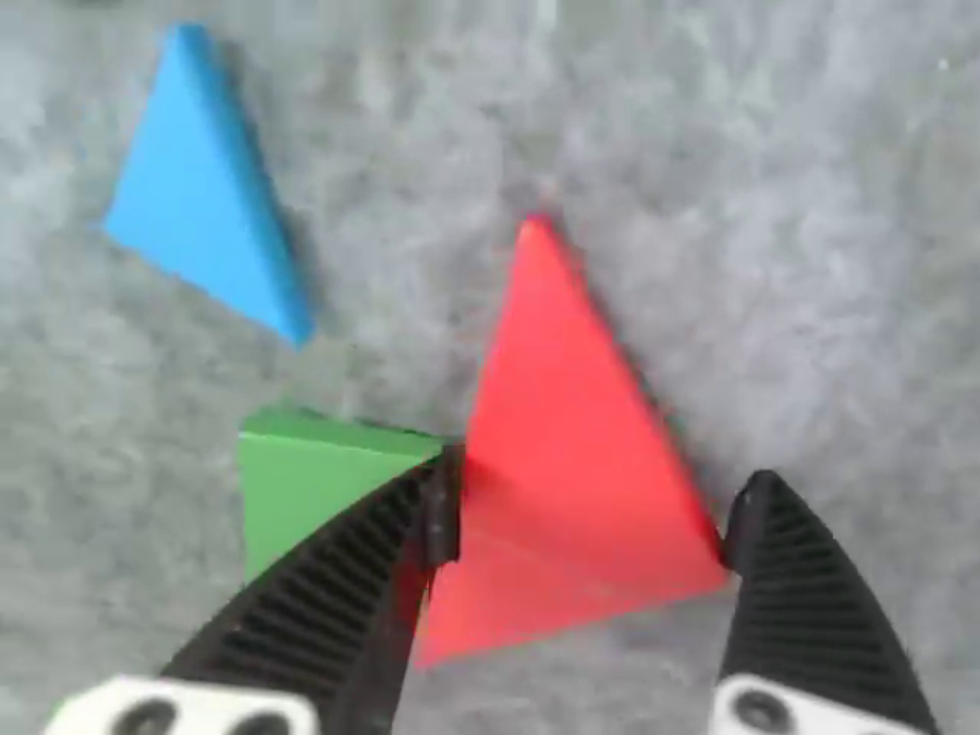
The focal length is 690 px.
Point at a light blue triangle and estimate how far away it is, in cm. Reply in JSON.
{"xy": [201, 190], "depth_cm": 10.5}
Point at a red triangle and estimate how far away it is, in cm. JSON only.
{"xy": [567, 444], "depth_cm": 11.6}
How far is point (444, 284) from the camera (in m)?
0.116
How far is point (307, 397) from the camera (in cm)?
12.9
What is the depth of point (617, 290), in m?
0.113
